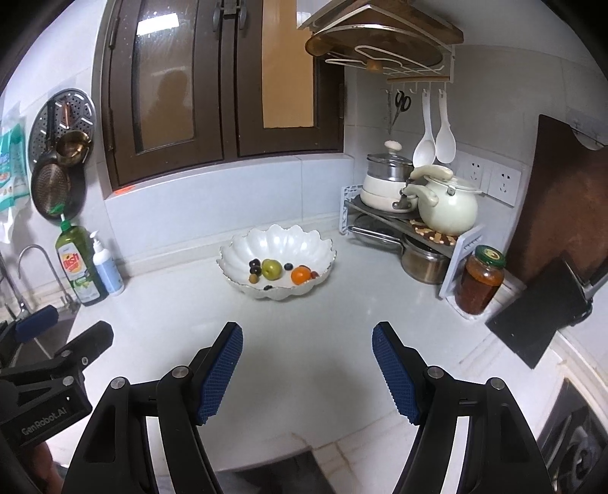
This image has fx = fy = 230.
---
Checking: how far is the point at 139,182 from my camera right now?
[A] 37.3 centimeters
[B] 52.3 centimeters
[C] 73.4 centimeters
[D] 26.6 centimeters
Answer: B
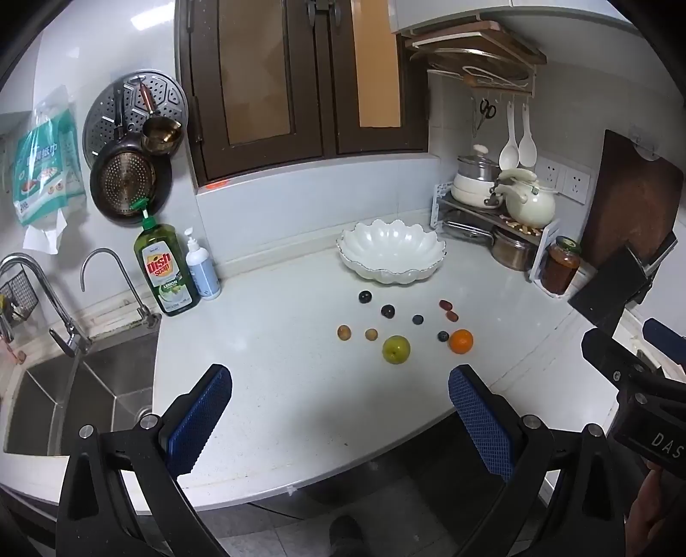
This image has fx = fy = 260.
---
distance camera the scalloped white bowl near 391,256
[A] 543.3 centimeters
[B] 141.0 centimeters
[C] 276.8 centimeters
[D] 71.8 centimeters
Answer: D
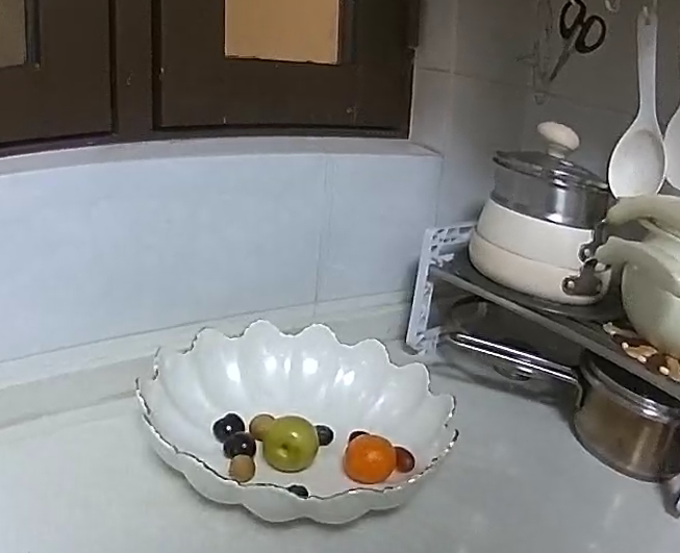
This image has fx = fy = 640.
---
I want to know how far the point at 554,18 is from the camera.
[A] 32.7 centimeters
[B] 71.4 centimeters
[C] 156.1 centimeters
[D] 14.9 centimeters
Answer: B
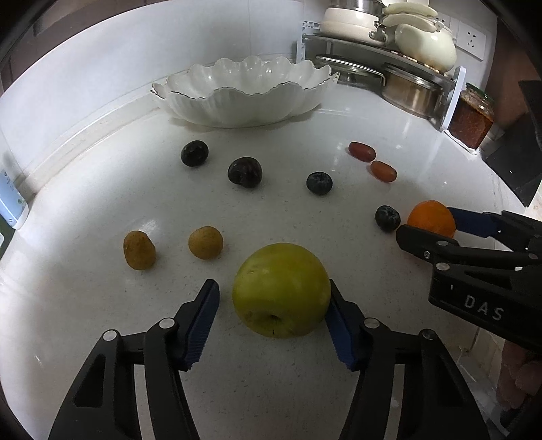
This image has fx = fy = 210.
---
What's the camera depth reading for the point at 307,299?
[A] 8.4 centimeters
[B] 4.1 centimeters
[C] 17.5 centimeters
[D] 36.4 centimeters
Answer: A
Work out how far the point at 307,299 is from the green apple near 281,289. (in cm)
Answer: 1.2 centimeters
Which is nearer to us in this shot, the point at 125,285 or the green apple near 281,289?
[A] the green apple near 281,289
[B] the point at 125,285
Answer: A
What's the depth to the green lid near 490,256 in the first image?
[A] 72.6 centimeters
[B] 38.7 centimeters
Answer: B
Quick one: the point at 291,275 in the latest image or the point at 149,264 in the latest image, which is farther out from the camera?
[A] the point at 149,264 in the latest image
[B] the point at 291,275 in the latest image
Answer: A
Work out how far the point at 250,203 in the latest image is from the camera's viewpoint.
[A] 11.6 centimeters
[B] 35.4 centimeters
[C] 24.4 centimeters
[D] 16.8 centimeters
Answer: D
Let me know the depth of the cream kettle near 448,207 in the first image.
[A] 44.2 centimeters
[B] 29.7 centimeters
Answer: A
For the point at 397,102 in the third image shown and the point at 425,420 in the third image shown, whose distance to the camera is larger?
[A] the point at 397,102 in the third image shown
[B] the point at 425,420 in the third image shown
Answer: A
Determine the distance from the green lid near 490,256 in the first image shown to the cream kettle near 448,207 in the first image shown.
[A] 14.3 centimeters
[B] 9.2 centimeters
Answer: A
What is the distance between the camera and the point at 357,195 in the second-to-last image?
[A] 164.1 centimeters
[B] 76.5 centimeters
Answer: B
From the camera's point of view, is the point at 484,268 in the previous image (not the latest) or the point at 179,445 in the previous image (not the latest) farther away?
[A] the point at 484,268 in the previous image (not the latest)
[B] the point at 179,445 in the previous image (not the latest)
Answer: A
